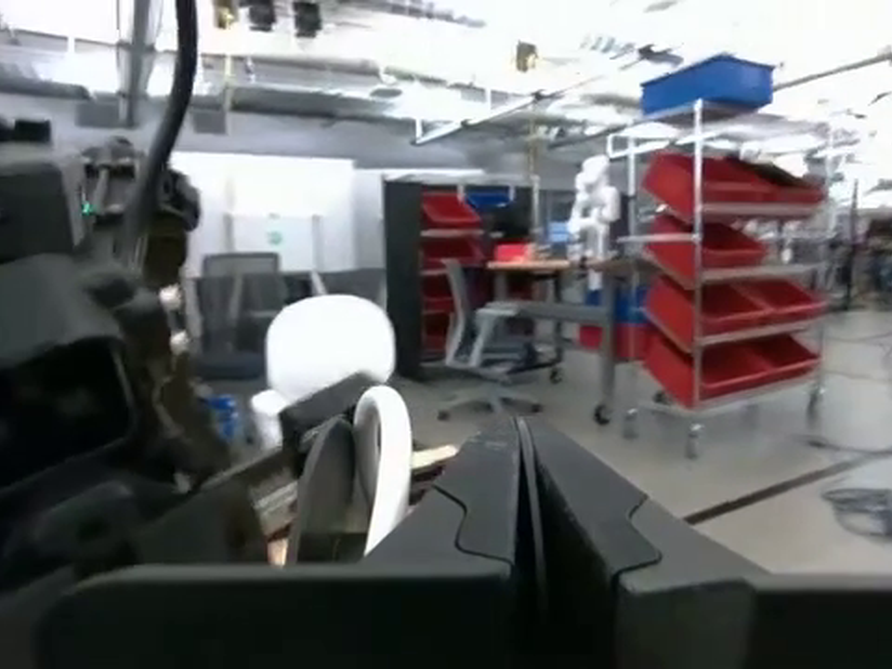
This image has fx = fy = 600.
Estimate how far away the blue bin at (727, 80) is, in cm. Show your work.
True size ≈ 60.2 cm
Opposite edges: (644, 87), (772, 80)
Apparent size = sqrt((772 - 644)^2 + (87 - 80)^2) = 128 px
Depth = focal length * true size / apparent size = 600 * 60.2 / 128 = 282.2 cm
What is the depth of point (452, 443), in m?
3.33
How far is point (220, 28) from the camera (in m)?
4.29
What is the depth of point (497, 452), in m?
0.09
